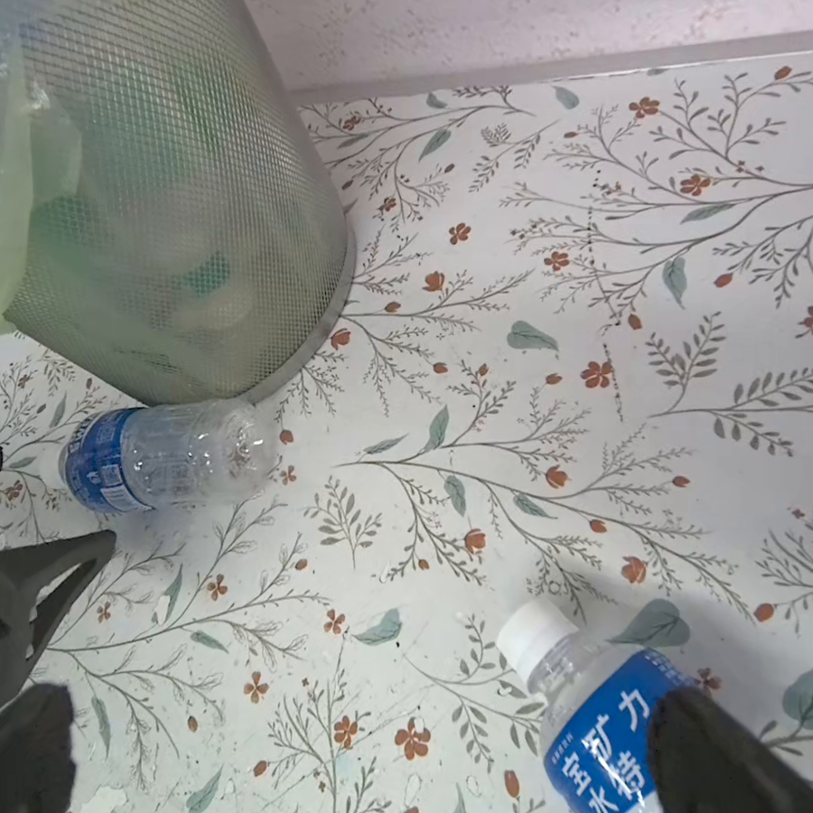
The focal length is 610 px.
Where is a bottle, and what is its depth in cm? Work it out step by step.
Position in the image: (164, 455)
Edge pixels: (154, 406), (162, 507)
Apparent size = √((162 - 154)² + (507 - 406)²) = 101 px
Actual size ≈ 6.1 cm
Distance = focal length × actual size / apparent size = 610 × 6.1 / 101 = 36.8 cm
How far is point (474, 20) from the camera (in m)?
0.507
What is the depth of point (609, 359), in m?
0.344
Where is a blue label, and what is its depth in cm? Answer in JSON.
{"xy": [598, 757], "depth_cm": 21.2}
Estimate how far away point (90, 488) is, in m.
0.382
